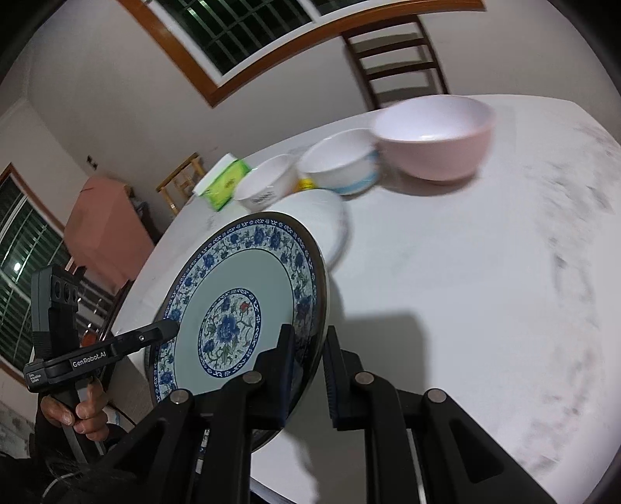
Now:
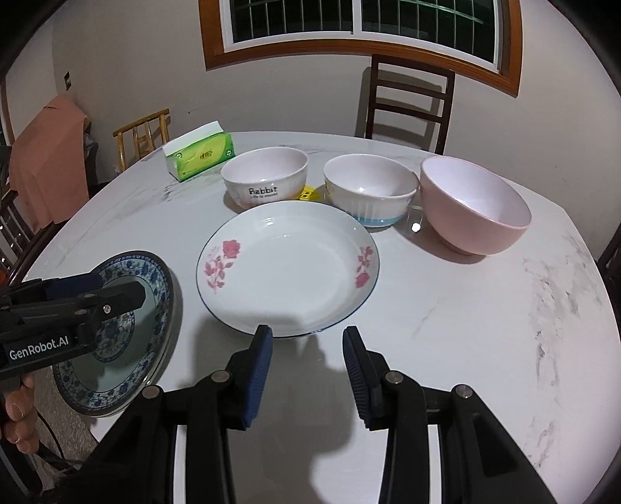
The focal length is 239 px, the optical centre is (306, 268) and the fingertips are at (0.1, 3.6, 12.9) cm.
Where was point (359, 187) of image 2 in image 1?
[330, 164]
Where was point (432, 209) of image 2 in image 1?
[395, 157]
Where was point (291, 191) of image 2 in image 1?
[287, 188]
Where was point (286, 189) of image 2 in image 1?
[283, 188]
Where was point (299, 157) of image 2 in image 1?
[283, 160]
